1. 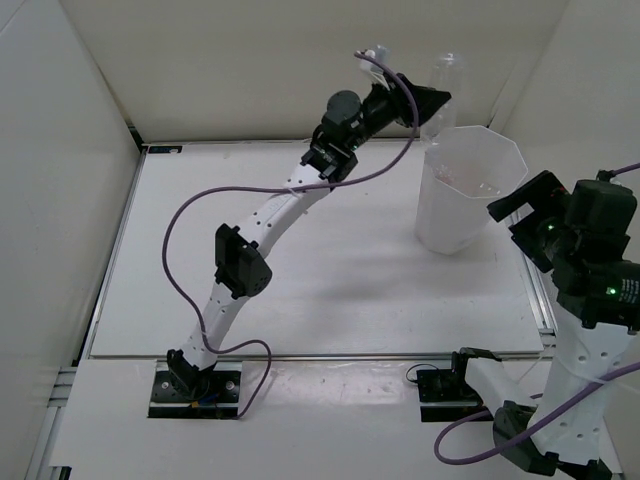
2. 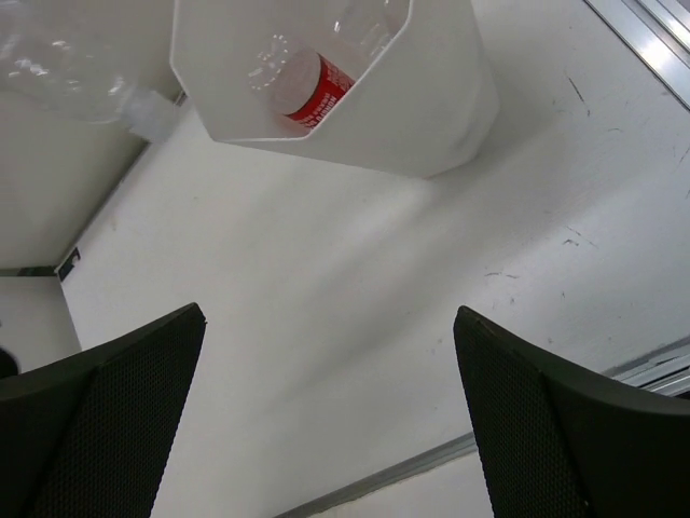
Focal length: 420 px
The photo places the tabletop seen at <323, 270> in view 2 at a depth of 602mm.
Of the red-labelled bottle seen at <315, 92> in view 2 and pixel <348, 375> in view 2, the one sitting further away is pixel <348, 375> in view 2.
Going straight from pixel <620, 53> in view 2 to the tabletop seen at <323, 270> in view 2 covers 417mm.
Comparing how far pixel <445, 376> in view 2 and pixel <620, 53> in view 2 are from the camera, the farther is pixel <445, 376> in view 2.
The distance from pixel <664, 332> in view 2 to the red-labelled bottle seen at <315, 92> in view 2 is 392mm.
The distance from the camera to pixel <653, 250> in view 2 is 398mm.
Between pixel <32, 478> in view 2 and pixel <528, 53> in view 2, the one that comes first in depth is pixel <32, 478> in view 2.
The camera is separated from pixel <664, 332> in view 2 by 394mm.
